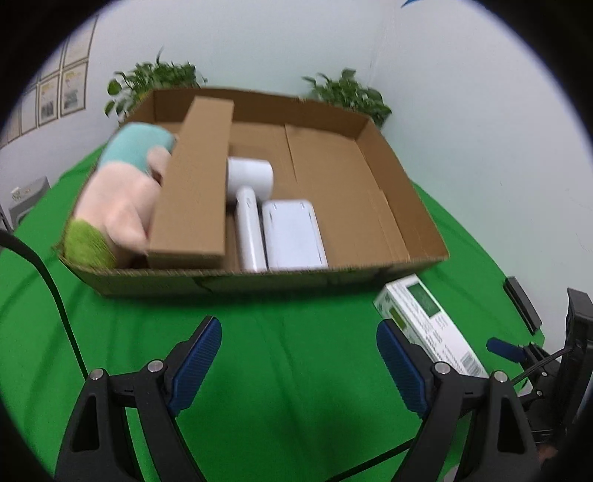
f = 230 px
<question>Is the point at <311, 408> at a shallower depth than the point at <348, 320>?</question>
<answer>Yep.</answer>
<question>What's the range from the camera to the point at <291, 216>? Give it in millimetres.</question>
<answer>271mm.</answer>
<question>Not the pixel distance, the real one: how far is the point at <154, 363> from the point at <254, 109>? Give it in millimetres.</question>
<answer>446mm.</answer>
